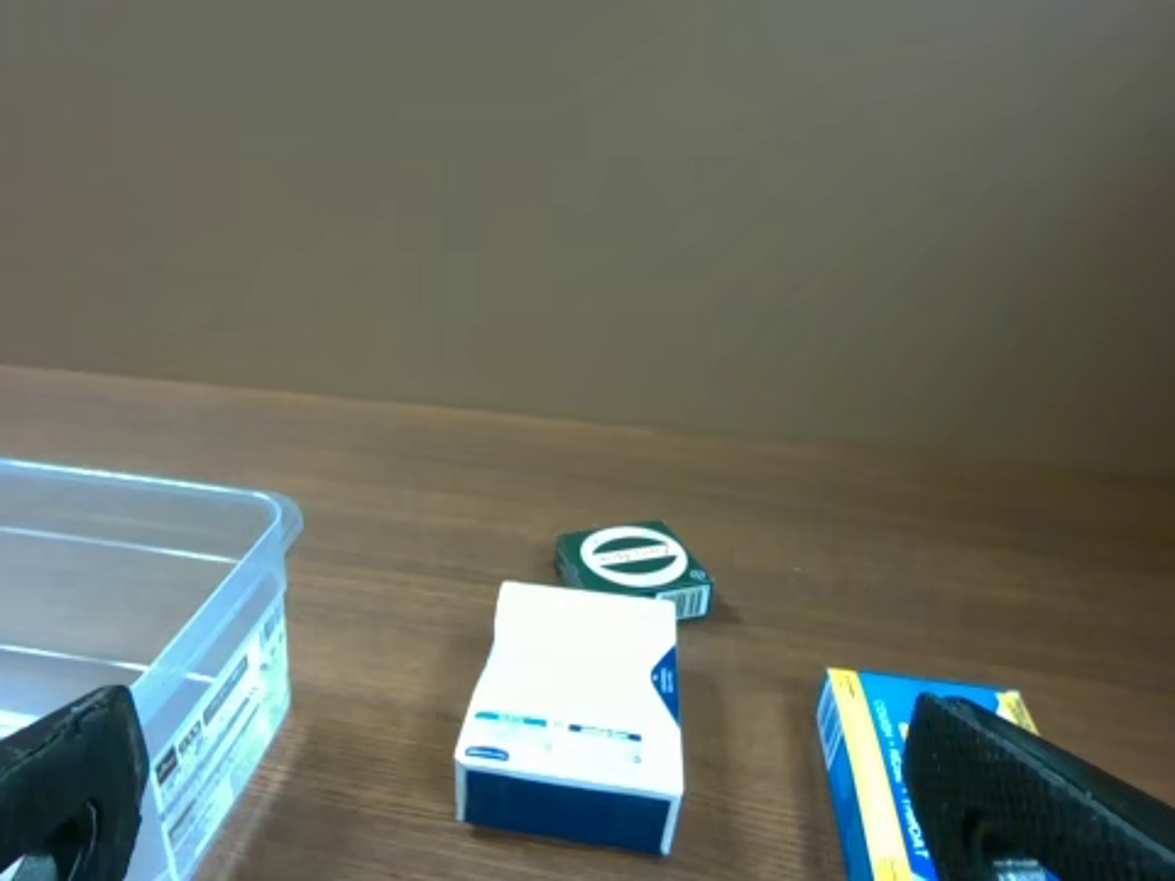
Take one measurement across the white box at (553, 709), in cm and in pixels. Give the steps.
Real span ≈ 8.0 cm
Endpoints: (474, 697), (679, 730)
Span in the image = √((679 − 474)² + (730 − 697)²) = 208 px
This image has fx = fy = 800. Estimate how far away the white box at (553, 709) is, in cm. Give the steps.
Distance = focal length × real span / span in the image = 800 × 8.0 / 208 = 30.8 cm
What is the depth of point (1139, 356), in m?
0.550
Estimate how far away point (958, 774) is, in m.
0.084
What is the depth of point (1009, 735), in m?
0.079
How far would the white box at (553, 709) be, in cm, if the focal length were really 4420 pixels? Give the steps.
Distance = focal length × real span / span in the image = 4420 × 8.0 / 208 = 170.0 cm
